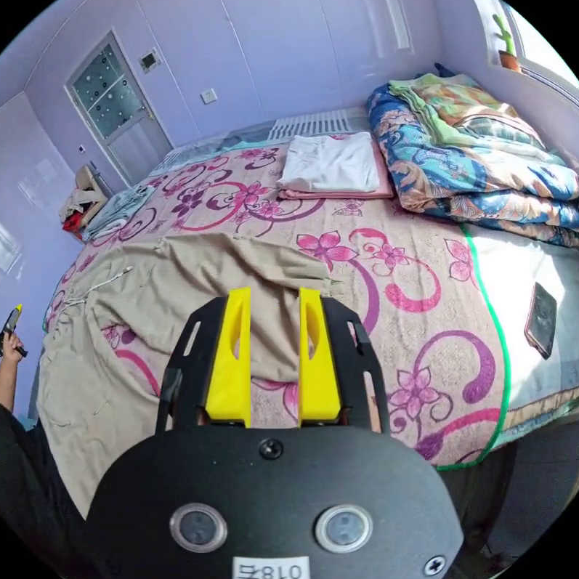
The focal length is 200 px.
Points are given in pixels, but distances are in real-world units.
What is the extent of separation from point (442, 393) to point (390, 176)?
1.795ft

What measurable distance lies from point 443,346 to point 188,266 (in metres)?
0.521

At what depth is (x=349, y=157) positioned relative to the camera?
545mm

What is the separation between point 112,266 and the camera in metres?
0.545

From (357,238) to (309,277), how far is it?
0.148 metres

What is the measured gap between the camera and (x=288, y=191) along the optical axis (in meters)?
0.513

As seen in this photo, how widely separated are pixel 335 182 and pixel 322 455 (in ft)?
1.800

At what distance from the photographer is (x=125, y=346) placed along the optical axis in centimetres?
37.1

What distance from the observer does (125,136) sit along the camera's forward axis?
3.974 feet

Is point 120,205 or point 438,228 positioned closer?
point 438,228

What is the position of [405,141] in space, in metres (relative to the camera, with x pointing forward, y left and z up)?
(0.425, -0.324, 0.403)

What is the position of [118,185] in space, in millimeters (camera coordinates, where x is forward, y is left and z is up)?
(1648, 1922, 1201)

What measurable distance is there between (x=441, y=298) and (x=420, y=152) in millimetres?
365

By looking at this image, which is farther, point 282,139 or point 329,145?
point 282,139

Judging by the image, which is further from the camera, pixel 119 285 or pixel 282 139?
pixel 282 139

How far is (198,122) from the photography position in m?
1.176

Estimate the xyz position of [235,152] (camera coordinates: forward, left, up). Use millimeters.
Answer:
(858, 256, 674)

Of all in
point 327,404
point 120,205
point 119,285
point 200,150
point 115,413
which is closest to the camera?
point 327,404

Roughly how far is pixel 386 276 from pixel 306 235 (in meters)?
0.192

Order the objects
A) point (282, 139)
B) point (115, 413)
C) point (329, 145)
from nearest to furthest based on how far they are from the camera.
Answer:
1. point (115, 413)
2. point (329, 145)
3. point (282, 139)

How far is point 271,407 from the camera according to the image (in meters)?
0.265

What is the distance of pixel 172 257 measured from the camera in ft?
1.615

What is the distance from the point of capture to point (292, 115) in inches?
43.67
